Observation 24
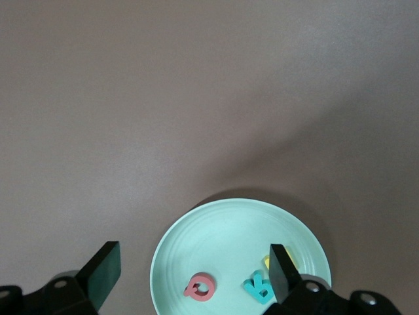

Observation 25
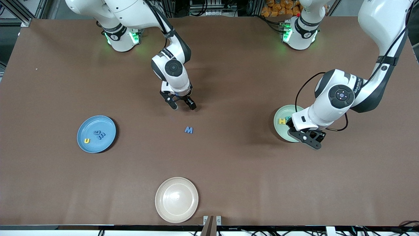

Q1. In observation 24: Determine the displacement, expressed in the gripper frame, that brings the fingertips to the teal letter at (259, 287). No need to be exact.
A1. right: 6 centimeters; down: 10 centimeters; forward: 12 centimeters

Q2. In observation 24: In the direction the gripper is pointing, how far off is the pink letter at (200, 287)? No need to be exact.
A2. 13 centimeters

